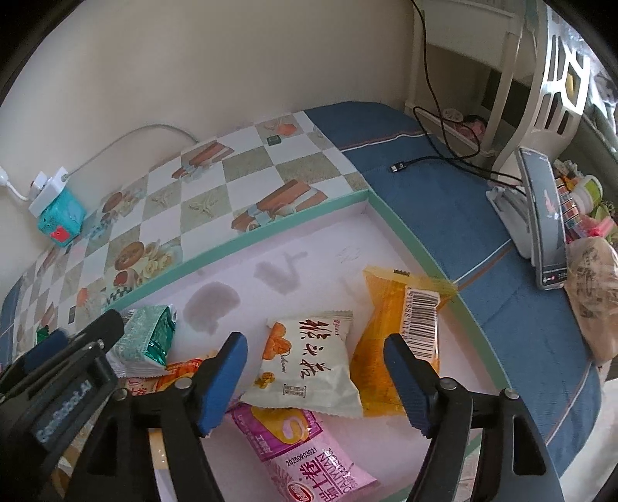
What distance separates the teal-rimmed tray at (270, 228) from the pink packet at (309, 456)?
~0.175 m

What distance is the pink packet at (309, 456) from the camera at?
~0.106 m

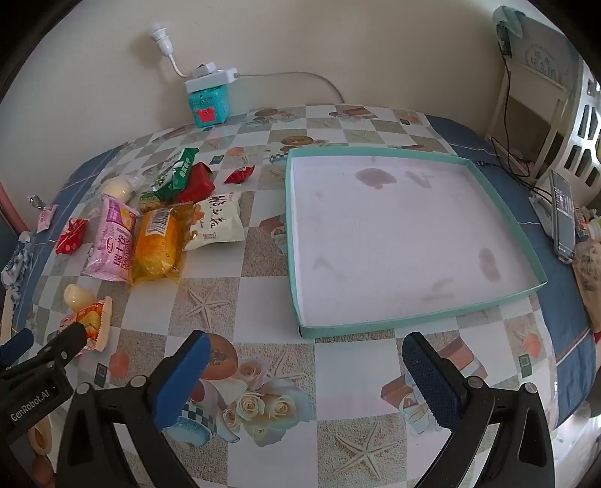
What distance separates the teal tray at (412, 317) from the spot at pixel (134, 374)?
~0.249 m

What distance is the teal tray at (412, 317) from the camera at?
~0.161 m

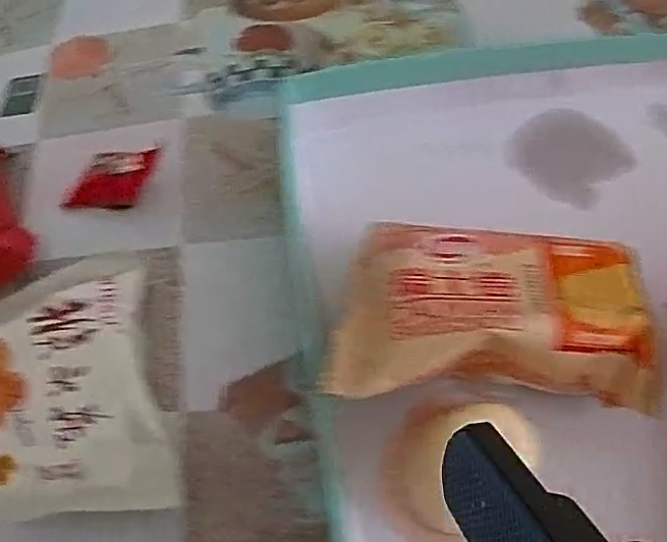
What distance separates the round pastry at (423, 471) from the orange snack bag at (494, 318)?
~0.051 m

What distance is the spot at pixel (206, 540) from the camera at?
~0.177 m

